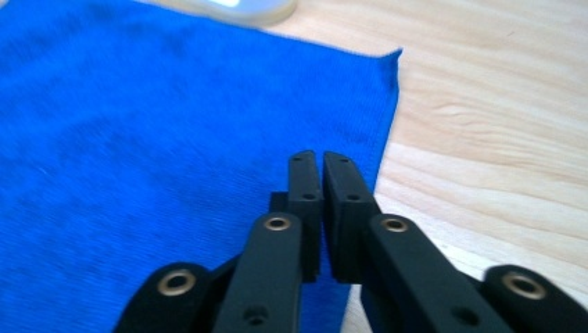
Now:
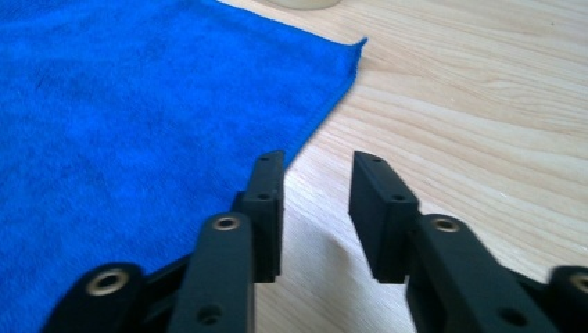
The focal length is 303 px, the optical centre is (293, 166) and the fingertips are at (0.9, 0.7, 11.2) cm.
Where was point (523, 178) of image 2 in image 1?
[466, 223]
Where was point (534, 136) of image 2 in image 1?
[482, 171]
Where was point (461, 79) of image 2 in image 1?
[411, 106]
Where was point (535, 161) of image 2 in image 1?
[482, 202]
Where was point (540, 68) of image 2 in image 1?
[494, 88]
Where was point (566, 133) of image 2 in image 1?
[515, 166]
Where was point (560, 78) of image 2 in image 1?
[515, 99]
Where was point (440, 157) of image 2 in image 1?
[382, 203]
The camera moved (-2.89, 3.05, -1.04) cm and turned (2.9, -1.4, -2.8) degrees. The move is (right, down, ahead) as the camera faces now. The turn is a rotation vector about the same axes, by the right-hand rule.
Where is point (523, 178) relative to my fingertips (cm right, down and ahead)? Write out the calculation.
Match in image 1: (466, 223)
Lens distortion: small
Corrected for the turn = (466, 223) rotated by (-2.9, 1.4, 2.8) degrees = (475, 249)
Disparity in y = 249 - 178 = 71 px
Pixels from centre = 249 - 166 = 83 px
Depth = (focal length * move down - pixels from centre * move ahead) / disparity = (303 * 3.05 - 83 * (-1.04)) / 71 = (924.15 - (-86.32)) / 71 = 1010.47 / 71 = 14.2 cm
Right of the camera = (x - centre x) * depth / focal length = (523 - 293) * 14.2 / 303 = 10.8 cm
Down from the camera = (y - centre y) * depth / focal length = (178 - 166) * 14.2 / 303 = 0.6 cm
From the fingertips = (right, down, depth) - fingertips = (10.8, 0.6, 14.2) - (0.9, 0.7, 11.2) = (9.9, -0.1, 3.0) cm
Between the fingers? no
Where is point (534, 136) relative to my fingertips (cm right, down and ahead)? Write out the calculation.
Match in image 1: (482, 171)
Lens distortion: small
Corrected for the turn = (482, 171) rotated by (-2.9, 1.4, 2.8) degrees = (492, 196)
Disparity in y = 196 - 136 = 60 px
Pixels from centre = 196 - 166 = 30 px
Depth = (focal length * move down - pixels from centre * move ahead) / disparity = (303 * 3.05 - 30 * (-1.04)) / 60 = (924.15 - (-31.2)) / 60 = 955.35 / 60 = 15.9 cm
Right of the camera: about 12.8 cm
Down from the camera: about -1.6 cm
From the fingertips = (right, down, depth) - fingertips = (12.8, -1.6, 15.9) - (0.9, 0.7, 11.2) = (11.9, -2.3, 4.7) cm
Between the fingers? no
